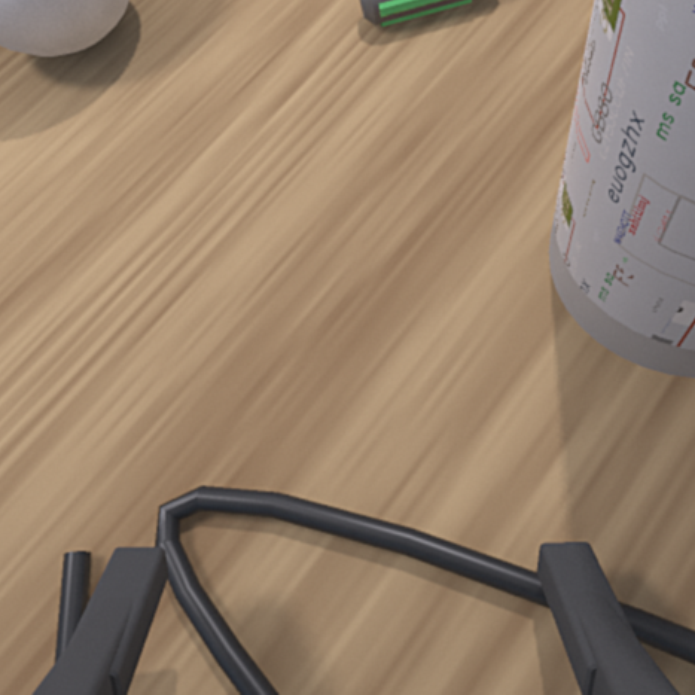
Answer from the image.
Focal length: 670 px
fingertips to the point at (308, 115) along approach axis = 0.119 metres
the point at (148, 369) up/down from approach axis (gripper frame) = up 0.014 metres
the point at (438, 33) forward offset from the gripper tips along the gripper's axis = 0.136 metres
